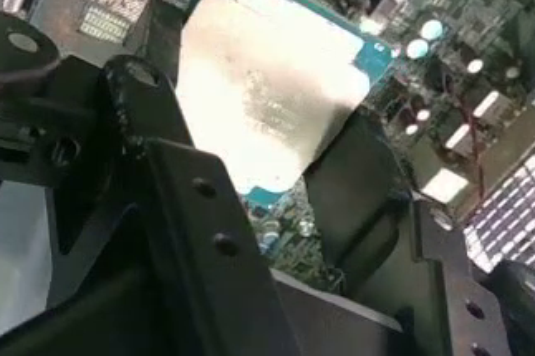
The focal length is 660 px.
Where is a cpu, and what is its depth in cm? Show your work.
Pixel: (265, 93)
Endpoints: (181, 36), (335, 133)
Size in the image = √((335 - 181)² + (133 - 36)²) = 182 px
True size ≈ 4.2 cm
Distance = focal length · true size / size in the image = 660 · 4.2 / 182 = 15.2 cm
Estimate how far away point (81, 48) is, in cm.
27.2
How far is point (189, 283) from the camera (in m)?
0.07
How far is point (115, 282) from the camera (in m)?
0.08
